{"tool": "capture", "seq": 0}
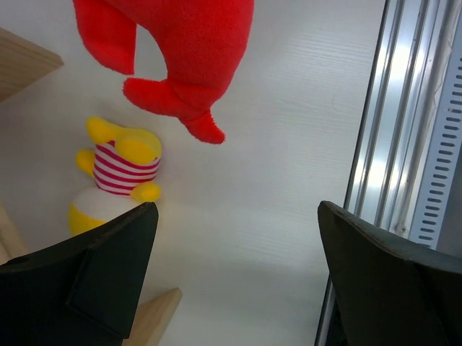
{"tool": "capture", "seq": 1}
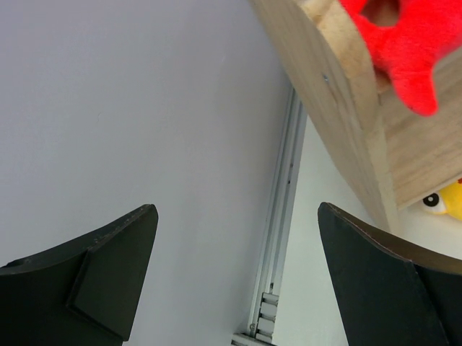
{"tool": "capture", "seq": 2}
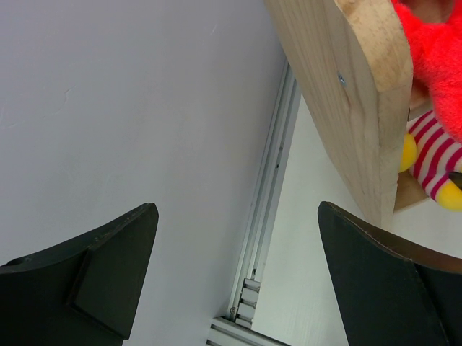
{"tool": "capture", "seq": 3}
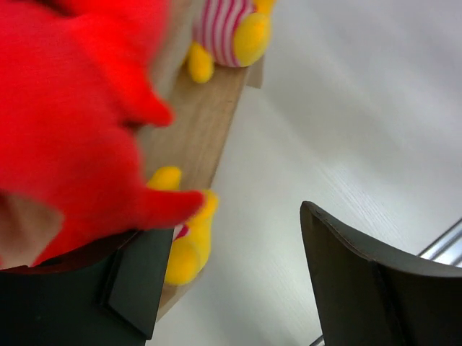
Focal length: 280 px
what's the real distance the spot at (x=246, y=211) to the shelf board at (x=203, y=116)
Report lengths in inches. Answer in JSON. {"result_in": 9.5}
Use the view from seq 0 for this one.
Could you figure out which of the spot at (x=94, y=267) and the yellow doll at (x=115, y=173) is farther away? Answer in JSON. {"result": "yellow doll at (x=115, y=173)"}
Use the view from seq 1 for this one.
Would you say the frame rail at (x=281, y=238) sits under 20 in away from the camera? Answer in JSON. {"result": false}
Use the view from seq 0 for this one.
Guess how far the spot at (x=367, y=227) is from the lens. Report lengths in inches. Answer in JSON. {"result_in": 4.0}
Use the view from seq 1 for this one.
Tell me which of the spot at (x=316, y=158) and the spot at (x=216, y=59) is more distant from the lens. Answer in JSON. {"result": "spot at (x=316, y=158)"}
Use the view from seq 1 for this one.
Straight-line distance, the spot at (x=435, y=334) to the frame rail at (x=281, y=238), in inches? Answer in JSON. {"result_in": 22.6}
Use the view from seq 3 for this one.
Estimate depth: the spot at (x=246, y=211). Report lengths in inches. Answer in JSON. {"result_in": 21.0}
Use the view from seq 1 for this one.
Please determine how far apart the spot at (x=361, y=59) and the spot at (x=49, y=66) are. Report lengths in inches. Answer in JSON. {"result_in": 11.9}
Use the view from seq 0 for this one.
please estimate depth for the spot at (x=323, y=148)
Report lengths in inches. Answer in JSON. {"result_in": 15.3}
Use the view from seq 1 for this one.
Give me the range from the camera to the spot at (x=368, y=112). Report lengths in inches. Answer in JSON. {"result_in": 6.6}
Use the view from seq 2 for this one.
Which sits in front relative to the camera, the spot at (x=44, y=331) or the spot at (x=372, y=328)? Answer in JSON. {"result": "spot at (x=44, y=331)"}
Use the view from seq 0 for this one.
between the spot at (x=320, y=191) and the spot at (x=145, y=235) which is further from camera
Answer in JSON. {"result": "spot at (x=320, y=191)"}
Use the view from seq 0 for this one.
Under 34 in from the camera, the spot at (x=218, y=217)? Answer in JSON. {"result": true}
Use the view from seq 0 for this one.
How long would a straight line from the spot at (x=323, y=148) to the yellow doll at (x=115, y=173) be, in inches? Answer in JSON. {"result_in": 10.7}
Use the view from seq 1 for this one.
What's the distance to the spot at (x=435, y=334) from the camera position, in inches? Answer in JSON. {"result_in": 2.5}
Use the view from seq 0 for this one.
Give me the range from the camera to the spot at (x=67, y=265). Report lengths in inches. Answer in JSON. {"result_in": 2.9}
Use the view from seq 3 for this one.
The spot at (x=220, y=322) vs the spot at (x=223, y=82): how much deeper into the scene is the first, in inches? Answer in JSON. {"result_in": 5.7}
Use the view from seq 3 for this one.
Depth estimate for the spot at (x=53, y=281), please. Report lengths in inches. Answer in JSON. {"result_in": 2.1}
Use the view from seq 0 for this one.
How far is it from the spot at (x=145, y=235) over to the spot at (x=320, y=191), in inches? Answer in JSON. {"result_in": 12.1}
